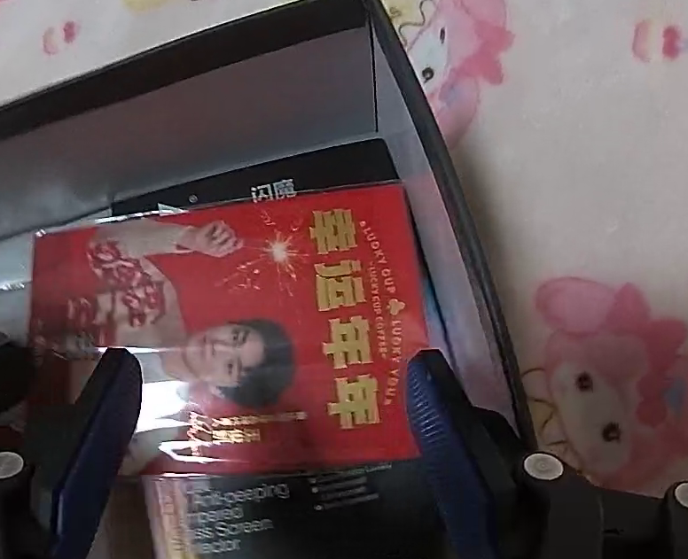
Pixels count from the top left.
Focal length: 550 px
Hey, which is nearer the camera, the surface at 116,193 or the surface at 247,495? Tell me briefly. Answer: Closer: the surface at 247,495
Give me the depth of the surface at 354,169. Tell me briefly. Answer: 18.6 centimetres or so.
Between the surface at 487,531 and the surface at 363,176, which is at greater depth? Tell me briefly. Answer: It's the surface at 363,176.
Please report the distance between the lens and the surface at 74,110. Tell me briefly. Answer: It's roughly 14.0 centimetres from the lens.
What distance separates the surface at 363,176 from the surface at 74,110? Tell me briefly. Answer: Somewhere around 9.7 centimetres.
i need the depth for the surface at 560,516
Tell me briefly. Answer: Approximately 6.9 centimetres.
